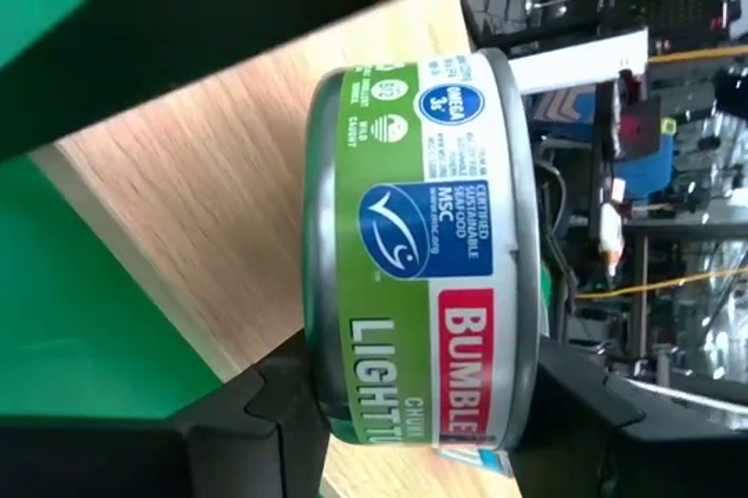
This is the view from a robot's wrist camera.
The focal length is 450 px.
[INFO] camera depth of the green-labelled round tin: 7.1 cm.
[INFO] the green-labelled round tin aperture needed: 3.6 cm.
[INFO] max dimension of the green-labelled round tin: 7.1 cm.
